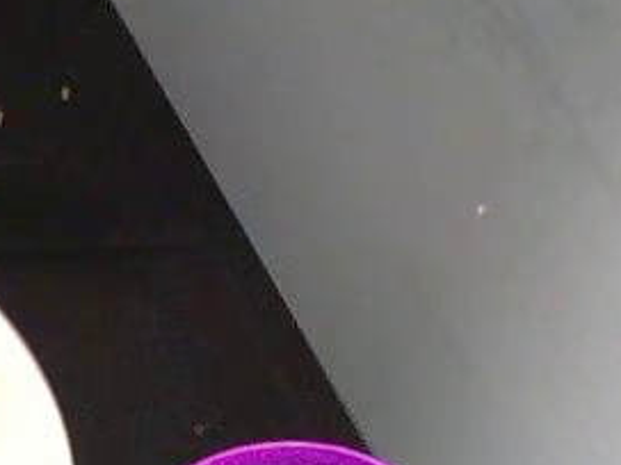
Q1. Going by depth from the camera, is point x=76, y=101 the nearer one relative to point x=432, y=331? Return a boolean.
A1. True

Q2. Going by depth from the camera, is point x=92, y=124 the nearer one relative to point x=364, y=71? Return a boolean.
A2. True

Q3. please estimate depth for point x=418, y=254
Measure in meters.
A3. 0.807

